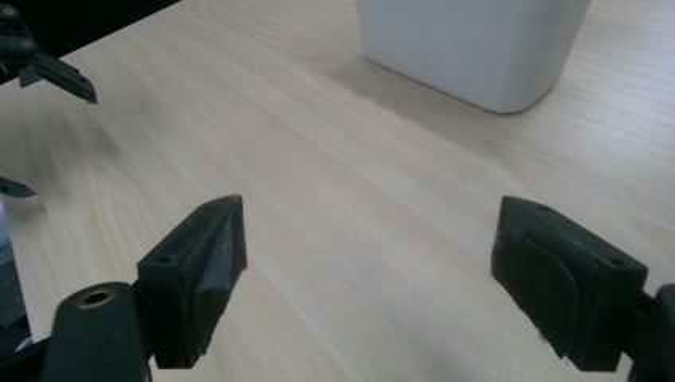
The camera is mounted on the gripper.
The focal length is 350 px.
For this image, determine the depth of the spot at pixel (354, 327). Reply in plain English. Close to 0.158 m.
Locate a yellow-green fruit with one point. I can't find the yellow-green fruit in this picture.
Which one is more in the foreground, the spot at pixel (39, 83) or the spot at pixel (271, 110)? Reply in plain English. It looks like the spot at pixel (271, 110) is nearer.
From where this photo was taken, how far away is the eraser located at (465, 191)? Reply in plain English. No eraser in view, so I can't say.
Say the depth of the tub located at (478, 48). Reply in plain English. That's 0.197 m.
